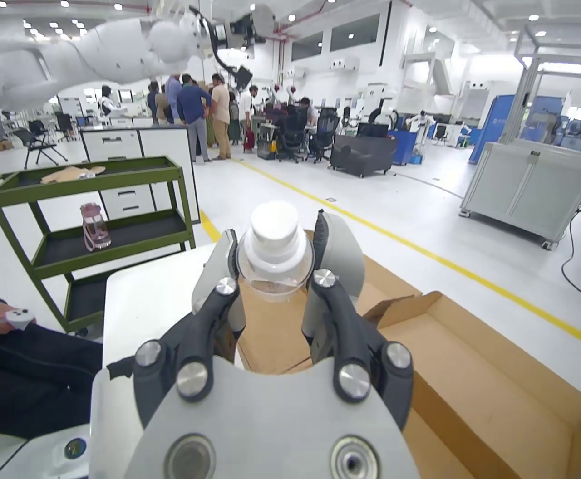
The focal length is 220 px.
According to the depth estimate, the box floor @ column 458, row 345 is 0.41 m from the camera.
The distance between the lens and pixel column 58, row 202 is 2.35 m.
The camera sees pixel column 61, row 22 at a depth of 4.34 m.
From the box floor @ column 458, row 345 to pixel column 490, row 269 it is 1.79 m.
